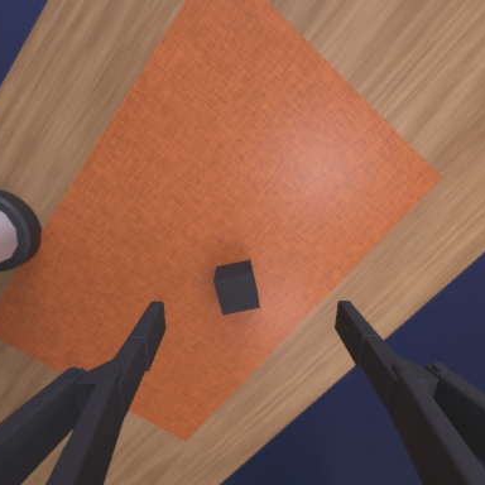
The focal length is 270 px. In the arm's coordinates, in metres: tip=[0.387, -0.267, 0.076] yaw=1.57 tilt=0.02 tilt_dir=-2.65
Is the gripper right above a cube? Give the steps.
Cube: pixel (236, 287)
Where the gripper would land: (245, 241)
Offset right in the picture ≈ -0.009 m
Offset up in the picture ≈ -0.038 m
Picture right, in the arm's axes = (cos(yaw), sin(yaw)) = (cos(1.57), sin(1.57)) = (0.001, 1.000)
Picture up, in the arm's axes = (-sin(yaw), cos(yaw)) = (-1.000, 0.001)
Move = offset right × picture right + offset up × picture up = -0.009 × (0.001, 1.000) + (-0.038) × (-1.000, 0.001) = (0.038, -0.009) m
New position = tip + move = (0.387, -0.267) + (0.038, -0.009) = (0.425, -0.276) m
Length of the move = √(0.038² + (-0.009)²) = 0.039 m
Lined up (within 0.02 m)? 0.039 ≥ 0.02, so no
